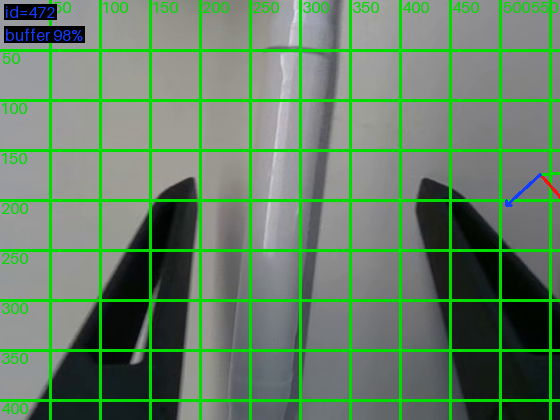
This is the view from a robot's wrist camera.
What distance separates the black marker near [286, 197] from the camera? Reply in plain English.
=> I'd estimate 13.7 centimetres.
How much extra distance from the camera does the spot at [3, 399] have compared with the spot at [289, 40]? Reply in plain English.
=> My estimate is 4.6 centimetres.
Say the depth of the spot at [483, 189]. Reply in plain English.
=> 13.1 centimetres or so.
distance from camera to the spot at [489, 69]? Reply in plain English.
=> The spot at [489, 69] sits about 13.0 centimetres away.
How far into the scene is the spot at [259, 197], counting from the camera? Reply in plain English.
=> About 13.9 centimetres from the camera.
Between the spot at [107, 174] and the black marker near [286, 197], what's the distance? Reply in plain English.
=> Close to 6.5 centimetres.
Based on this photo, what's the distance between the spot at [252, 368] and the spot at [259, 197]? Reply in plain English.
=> Approximately 4.5 centimetres.
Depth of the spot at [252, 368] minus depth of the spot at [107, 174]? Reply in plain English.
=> Around -2.9 centimetres, I think.
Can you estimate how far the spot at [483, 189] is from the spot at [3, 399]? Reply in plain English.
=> I get 17.2 centimetres.
